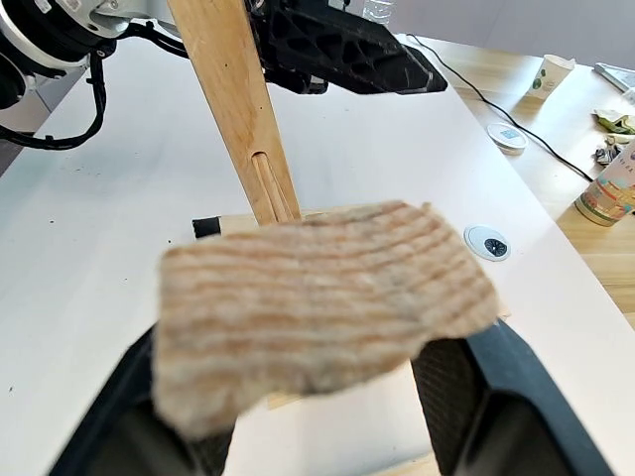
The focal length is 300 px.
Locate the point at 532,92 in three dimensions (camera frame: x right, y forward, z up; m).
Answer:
(0.508, 0.728, 0.381)

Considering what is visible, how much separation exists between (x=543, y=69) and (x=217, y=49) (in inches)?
34.66

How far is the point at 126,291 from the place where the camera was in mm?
277

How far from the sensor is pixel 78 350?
0.24m

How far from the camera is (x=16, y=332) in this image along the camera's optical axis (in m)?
0.24

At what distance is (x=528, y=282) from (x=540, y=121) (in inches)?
19.41

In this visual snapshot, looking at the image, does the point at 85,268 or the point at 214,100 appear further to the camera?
the point at 85,268

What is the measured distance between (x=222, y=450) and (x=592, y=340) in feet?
1.27

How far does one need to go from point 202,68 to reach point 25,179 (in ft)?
1.18

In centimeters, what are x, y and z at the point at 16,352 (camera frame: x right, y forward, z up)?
(-24.2, 23.4, -8.1)

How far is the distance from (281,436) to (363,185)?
0.31 m

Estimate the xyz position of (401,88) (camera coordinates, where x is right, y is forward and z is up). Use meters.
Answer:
(0.038, 0.145, 0.077)

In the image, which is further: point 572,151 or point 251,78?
point 572,151

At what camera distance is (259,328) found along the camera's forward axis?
2.47 inches

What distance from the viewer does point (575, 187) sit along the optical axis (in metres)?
0.51

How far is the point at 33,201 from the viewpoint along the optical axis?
324 millimetres

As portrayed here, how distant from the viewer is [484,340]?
6.0cm

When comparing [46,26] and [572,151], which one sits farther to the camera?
[572,151]

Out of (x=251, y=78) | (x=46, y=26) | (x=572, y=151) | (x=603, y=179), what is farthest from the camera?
(x=572, y=151)

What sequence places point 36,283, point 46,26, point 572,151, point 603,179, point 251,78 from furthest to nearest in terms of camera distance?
point 572,151 > point 603,179 > point 36,283 > point 46,26 > point 251,78

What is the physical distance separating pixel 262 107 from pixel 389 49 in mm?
63

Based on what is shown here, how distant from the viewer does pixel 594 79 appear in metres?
0.87

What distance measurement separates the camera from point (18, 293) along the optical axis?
263mm
